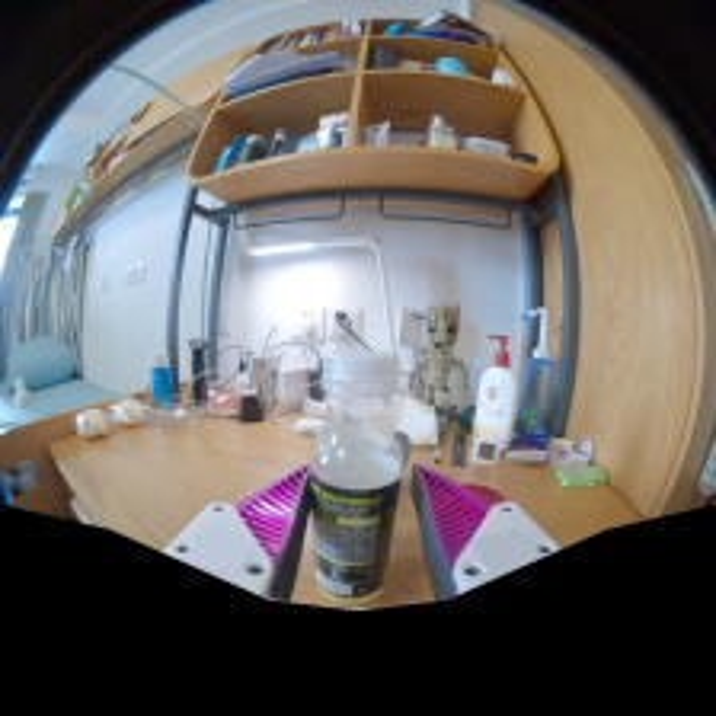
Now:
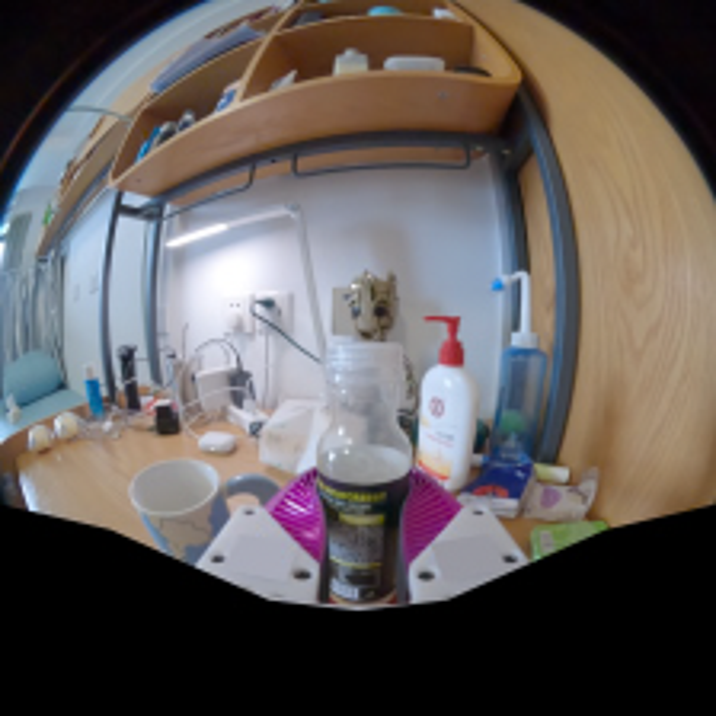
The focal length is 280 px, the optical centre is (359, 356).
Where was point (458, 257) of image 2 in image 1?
[492, 292]
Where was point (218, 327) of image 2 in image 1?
[290, 332]
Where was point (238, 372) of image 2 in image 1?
[319, 370]
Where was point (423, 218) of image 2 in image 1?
[468, 260]
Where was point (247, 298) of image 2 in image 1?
[321, 310]
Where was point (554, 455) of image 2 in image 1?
[562, 430]
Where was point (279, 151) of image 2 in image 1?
[367, 191]
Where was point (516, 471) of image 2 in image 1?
[539, 438]
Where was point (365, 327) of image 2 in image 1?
[440, 340]
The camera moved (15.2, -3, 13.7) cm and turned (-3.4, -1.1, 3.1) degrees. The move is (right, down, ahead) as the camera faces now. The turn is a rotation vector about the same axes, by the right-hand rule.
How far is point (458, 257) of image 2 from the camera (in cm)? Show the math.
In image 1: (492, 292)
Lens distortion: too large to triangulate
Depth ≈ 48.5 cm
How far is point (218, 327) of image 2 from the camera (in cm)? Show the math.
In image 1: (290, 332)
Lens distortion: too large to triangulate
Depth ≈ 59.7 cm
